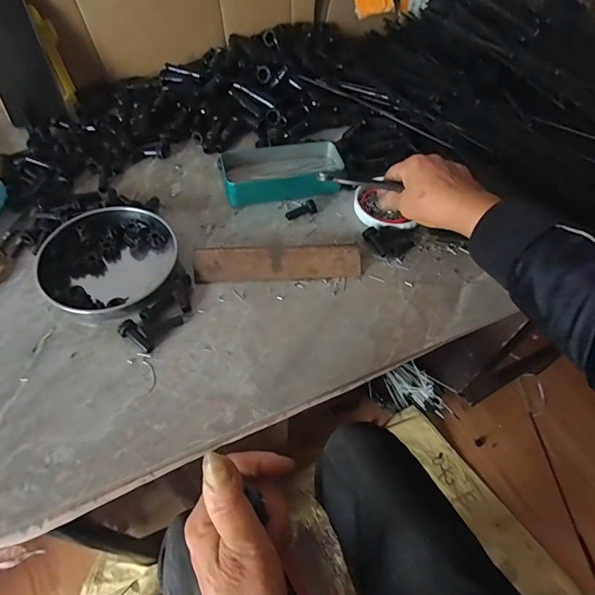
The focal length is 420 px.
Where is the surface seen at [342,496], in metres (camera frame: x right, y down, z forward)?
(0.060, 0.265, 0.555)

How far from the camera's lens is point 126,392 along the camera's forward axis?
37.6 cm

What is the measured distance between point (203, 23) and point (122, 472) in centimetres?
67.8

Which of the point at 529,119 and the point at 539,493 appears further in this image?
the point at 539,493

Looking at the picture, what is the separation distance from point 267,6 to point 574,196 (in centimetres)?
56.2

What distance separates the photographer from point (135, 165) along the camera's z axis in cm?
57.0

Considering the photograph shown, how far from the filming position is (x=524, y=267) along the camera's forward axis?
1.127 feet

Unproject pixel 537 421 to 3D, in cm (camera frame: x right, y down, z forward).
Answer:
(69.3, 35.7, 119.9)

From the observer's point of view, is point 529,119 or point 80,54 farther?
point 80,54

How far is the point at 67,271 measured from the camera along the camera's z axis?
0.457 metres

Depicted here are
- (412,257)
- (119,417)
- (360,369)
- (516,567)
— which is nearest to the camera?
(119,417)

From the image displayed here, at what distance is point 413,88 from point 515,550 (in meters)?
1.073

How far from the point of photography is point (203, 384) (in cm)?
38.3

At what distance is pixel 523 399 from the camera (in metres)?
1.242

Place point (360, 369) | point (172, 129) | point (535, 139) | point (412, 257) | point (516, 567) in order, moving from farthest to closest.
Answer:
point (516, 567), point (172, 129), point (535, 139), point (412, 257), point (360, 369)

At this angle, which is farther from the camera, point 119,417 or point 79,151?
point 79,151

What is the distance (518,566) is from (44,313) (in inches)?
45.56

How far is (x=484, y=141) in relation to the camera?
22.28 inches

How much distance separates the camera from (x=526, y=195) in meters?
0.539

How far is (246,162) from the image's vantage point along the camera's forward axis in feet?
1.822

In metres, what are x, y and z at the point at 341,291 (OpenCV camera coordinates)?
(0.048, -0.007, 0.452)

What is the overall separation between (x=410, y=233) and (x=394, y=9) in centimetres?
46.4

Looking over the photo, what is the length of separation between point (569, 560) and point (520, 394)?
16.73 inches
